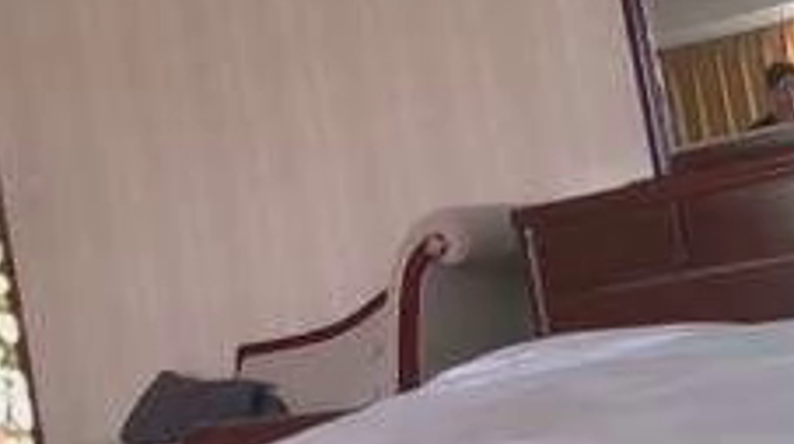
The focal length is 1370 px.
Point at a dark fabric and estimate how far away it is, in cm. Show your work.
Pixel: (176, 400)
Edge pixels: (126, 418), (265, 382)
Apparent size = √((265 − 126)² + (418 − 382)²) = 144 px
True size ≈ 45.2 cm
Depth = focal length × true size / apparent size = 1370 × 45.2 / 144 = 430.0 cm
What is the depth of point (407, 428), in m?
1.008
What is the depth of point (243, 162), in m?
4.340
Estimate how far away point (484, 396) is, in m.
1.172
